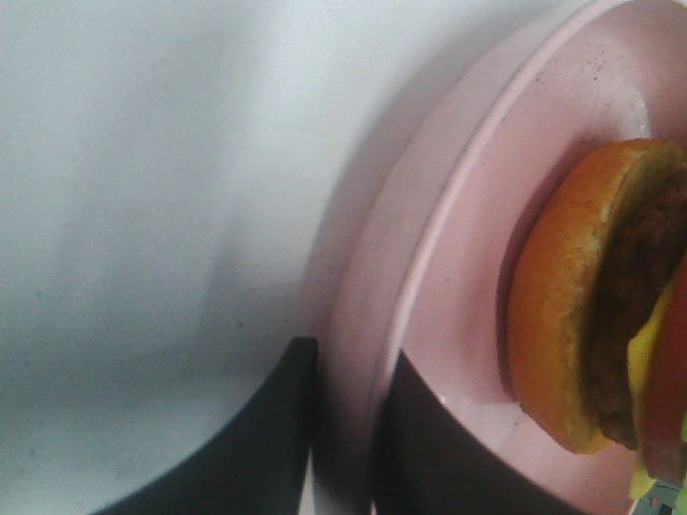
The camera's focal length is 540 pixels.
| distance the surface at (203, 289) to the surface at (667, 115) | 14.8 centimeters |
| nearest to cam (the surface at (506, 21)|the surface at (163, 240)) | the surface at (163, 240) |
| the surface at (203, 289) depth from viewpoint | 10.6 centimeters |
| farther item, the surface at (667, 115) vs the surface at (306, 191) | the surface at (667, 115) |
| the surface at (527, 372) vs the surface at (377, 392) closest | the surface at (377, 392) |
